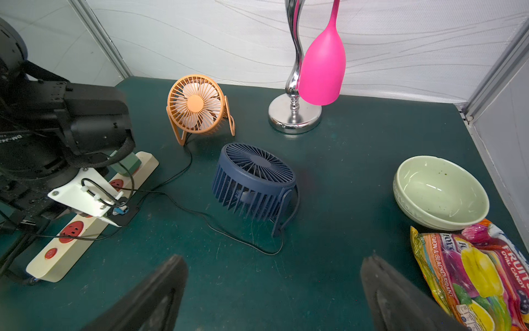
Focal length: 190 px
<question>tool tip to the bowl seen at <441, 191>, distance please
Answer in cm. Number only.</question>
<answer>37.1</answer>
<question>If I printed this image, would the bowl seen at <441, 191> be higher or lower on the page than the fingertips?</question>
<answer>higher</answer>
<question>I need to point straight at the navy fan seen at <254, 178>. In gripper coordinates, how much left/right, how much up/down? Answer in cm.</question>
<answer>2.3 to the left, 4.2 down</answer>
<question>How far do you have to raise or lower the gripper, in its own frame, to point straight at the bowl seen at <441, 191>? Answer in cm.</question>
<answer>9.9 down</answer>
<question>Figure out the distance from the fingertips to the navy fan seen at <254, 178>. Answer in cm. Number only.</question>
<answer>15.7</answer>
